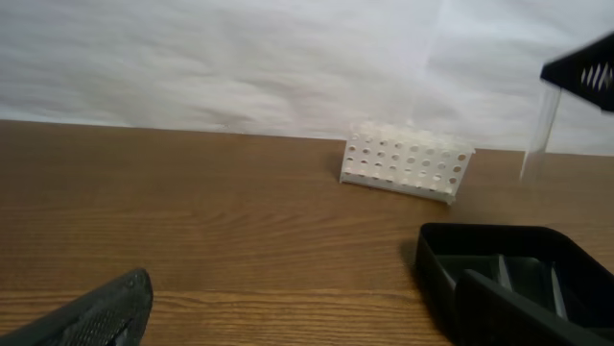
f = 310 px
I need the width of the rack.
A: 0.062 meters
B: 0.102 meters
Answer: B
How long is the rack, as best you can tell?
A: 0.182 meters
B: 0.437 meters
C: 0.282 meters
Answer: A
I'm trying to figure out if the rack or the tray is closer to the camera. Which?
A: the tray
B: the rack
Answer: A
